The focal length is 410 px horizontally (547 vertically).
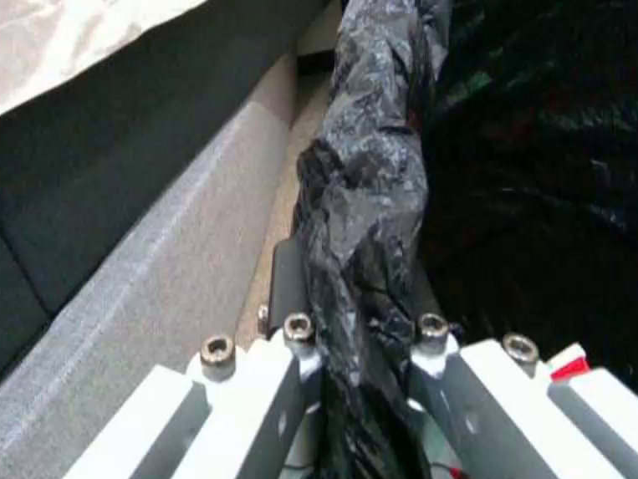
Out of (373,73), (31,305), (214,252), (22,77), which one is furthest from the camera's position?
(214,252)

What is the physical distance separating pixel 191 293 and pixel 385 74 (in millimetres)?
367

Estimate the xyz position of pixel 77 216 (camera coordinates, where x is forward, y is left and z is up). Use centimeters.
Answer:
(34.1, 20.8, 1.5)

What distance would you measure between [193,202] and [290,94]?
61.2 centimetres

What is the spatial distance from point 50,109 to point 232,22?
28.7 centimetres

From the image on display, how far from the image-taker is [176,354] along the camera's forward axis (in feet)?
1.364

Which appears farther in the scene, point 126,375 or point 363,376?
point 126,375

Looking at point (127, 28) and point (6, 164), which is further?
point (127, 28)

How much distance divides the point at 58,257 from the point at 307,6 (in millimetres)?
624

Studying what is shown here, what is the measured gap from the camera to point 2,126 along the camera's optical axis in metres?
0.277

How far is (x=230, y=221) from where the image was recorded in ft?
1.787

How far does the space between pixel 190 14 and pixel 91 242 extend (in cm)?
22.2

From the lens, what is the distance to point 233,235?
556 millimetres

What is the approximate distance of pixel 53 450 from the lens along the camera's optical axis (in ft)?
0.942

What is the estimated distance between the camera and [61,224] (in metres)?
0.328

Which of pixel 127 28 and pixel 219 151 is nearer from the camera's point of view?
pixel 127 28

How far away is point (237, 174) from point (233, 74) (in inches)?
4.08

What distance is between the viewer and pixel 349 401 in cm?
9.2

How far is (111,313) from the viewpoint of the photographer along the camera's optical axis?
33.6cm

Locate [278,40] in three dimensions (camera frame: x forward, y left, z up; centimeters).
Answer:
(69.7, 6.9, 25.6)

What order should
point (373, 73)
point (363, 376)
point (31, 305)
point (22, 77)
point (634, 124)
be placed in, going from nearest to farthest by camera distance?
point (363, 376) → point (373, 73) → point (634, 124) → point (22, 77) → point (31, 305)

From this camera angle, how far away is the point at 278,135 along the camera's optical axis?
835 millimetres

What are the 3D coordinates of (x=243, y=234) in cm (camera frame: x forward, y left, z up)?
(59.2, 10.9, 0.6)
